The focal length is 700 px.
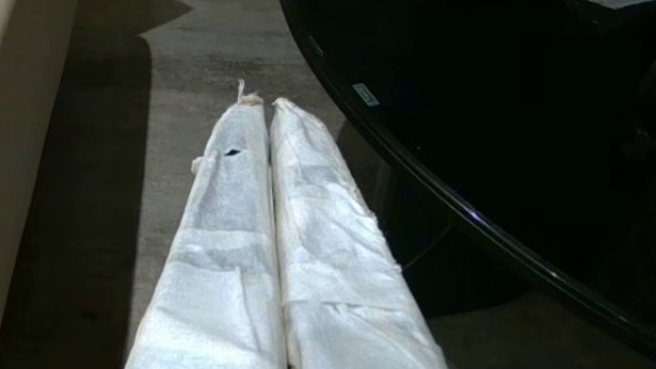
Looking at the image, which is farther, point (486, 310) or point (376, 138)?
point (486, 310)

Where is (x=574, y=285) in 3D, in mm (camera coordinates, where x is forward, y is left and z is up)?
(448, -143, -60)

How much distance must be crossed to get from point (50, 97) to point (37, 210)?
0.227 meters

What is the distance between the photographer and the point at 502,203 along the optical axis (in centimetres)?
48.6

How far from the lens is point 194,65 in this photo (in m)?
1.235

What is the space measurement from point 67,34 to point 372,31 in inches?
18.89

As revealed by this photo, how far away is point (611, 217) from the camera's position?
50.2 cm

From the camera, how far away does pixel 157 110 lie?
3.715 ft

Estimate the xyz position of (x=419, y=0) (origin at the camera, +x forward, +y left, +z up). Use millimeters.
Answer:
(660, -81, 171)

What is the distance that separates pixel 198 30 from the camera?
4.324ft

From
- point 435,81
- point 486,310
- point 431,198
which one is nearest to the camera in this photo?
point 431,198

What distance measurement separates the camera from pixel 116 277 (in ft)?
2.916

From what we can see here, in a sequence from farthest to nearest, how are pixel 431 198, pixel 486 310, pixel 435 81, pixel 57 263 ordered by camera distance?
pixel 486 310 > pixel 57 263 > pixel 435 81 > pixel 431 198

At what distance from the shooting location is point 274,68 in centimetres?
127.4

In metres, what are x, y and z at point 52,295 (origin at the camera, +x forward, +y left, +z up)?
(0.846, 0.354, -0.145)

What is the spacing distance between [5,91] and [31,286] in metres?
0.383

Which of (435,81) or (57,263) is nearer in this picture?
(435,81)

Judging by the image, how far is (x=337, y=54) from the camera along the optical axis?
570 millimetres

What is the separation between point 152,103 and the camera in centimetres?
114.3

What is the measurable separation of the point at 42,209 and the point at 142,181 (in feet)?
0.508

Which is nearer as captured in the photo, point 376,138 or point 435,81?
point 376,138

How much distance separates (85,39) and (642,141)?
980 millimetres

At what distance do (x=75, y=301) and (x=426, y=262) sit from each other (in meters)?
0.435
